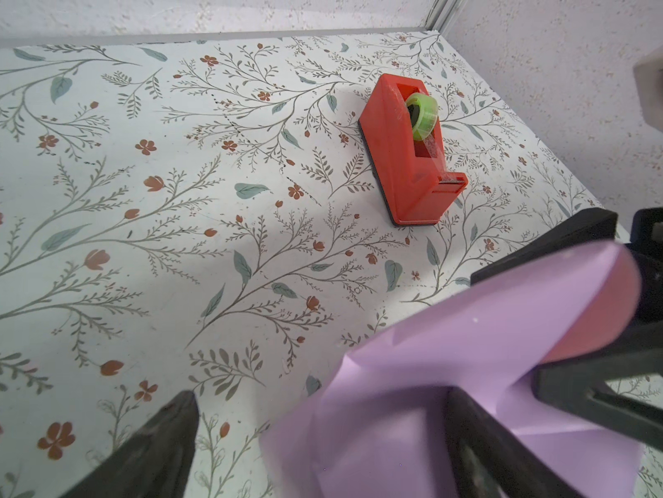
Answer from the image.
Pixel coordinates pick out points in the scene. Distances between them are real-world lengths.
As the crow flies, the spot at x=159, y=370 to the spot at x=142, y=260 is 76 mm.
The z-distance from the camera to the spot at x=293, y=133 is 309 mm.
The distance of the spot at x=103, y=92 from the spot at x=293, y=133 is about 180 mm.
